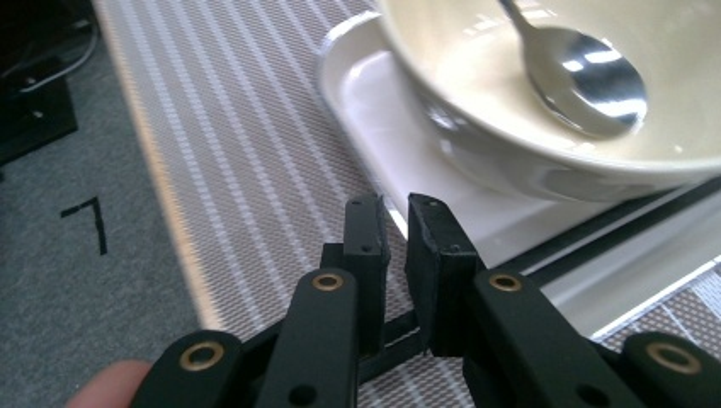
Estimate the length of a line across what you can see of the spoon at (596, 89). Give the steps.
Actual size ≈ 5.2 cm
Opposite edges: (519, 34), (641, 121)
Size in pixels = √((641 - 519)² + (121 - 34)²) = 150 px
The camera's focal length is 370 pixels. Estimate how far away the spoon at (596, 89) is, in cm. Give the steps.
Depth = focal length · actual size / size in pixels = 370 · 5.2 / 150 = 12.8 cm
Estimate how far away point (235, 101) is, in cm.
17.6
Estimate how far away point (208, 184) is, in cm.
16.1
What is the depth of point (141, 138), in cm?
17.5
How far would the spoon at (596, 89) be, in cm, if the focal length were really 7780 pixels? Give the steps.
Depth = focal length · actual size / size in pixels = 7780 · 5.2 / 150 = 269.7 cm
